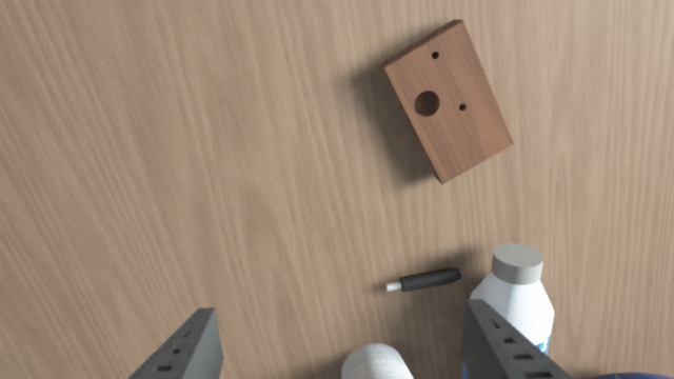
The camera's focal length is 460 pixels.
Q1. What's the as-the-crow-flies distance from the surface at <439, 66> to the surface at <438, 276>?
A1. ~14.0 centimeters.

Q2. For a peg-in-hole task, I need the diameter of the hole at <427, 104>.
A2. ~1.5 centimeters.

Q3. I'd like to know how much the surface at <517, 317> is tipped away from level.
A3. ~33 degrees.

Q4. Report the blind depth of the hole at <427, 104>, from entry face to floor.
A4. ~0.8 centimeters.

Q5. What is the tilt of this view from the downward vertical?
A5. ~23 degrees.

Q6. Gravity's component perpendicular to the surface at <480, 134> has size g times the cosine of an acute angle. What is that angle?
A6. ~0 degrees.

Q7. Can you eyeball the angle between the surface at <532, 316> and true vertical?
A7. ~61 degrees.

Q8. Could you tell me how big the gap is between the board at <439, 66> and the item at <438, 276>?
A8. ~6.7 centimeters.

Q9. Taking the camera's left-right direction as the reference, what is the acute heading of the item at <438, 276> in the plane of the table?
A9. ~8 degrees.

